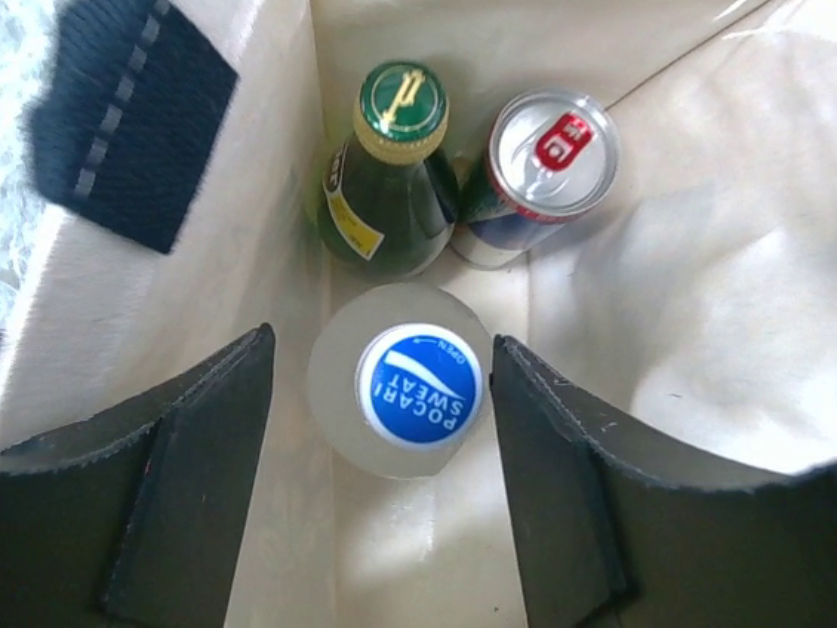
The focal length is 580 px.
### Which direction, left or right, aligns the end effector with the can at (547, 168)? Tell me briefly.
Right!

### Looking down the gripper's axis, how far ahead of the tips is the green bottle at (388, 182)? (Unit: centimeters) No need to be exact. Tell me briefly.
About 7 cm, forward only.

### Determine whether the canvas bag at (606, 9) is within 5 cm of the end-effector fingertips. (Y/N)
N.

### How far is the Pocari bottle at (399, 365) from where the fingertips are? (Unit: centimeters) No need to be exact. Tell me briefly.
roughly 2 cm

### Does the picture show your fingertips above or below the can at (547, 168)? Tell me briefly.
In the picture, the fingertips are below the can at (547, 168).

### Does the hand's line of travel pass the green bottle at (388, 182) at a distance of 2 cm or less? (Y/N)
Y.

